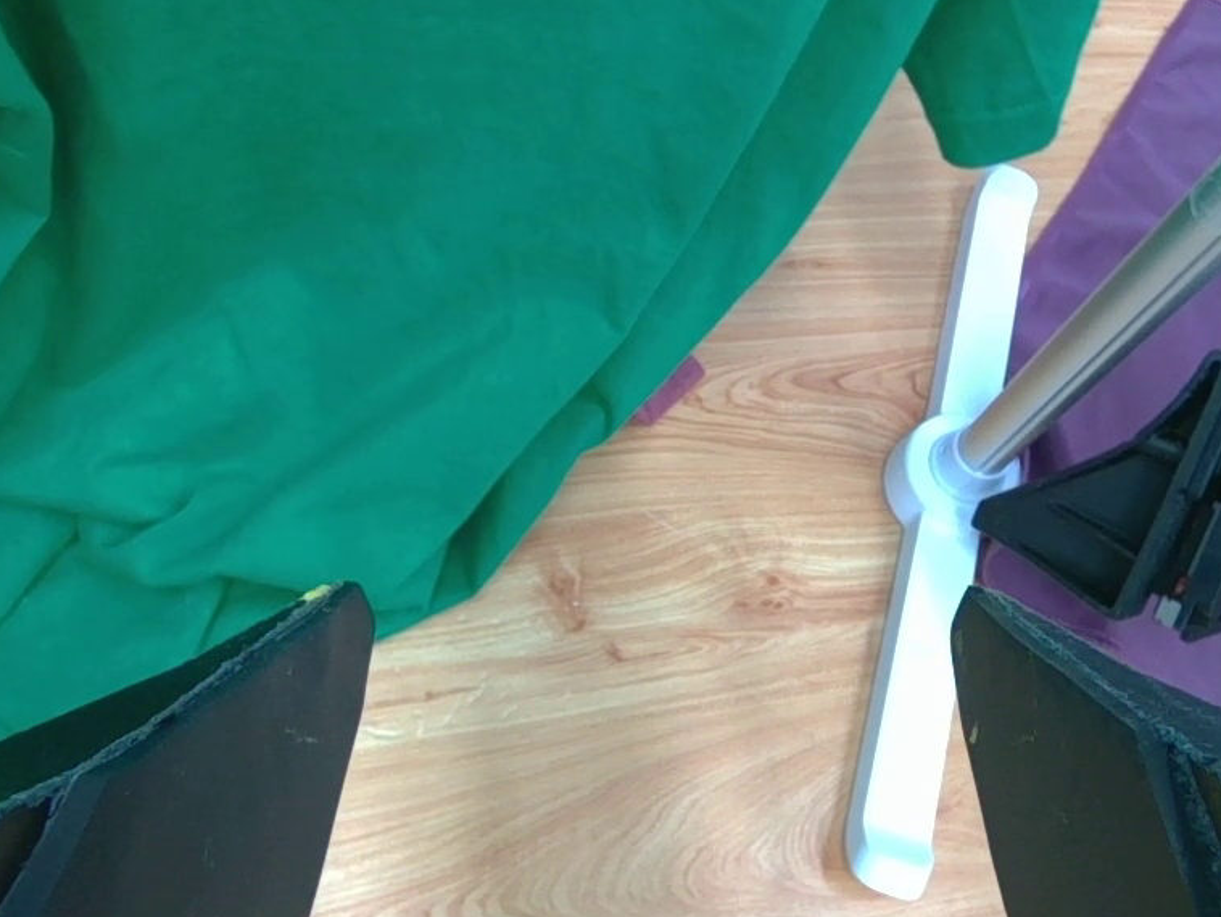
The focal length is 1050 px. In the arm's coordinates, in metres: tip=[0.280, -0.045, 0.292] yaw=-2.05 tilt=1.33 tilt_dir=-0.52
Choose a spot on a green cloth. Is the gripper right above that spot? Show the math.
Green cloth: at (260, 195)
Where the gripper would land: (537, 847)
Error right in the picture ≈ -0.105 m
Error up in the picture ≈ 0.167 m
Picture right, in the arm's axes = (cos(yaw), sin(yaw)) = (cos(-2.05), sin(-2.05)) = (-0.461, -0.887)
Picture up, in the arm's axes = (-sin(yaw), cos(yaw)) = (0.887, -0.461)
Move = error right * picture right + error up * picture up = -0.105 * (-0.461, -0.887) + 0.167 * (0.887, -0.461) = (0.197, 0.016) m
Goal = tip + move = (0.280, -0.045) + (0.197, 0.016) = (0.477, -0.029) m
Length of the move = sqrt(0.197^2 + 0.016^2) = 0.198 m
Lined up (within 0.02 m)? 0.198 >= 0.02, so no
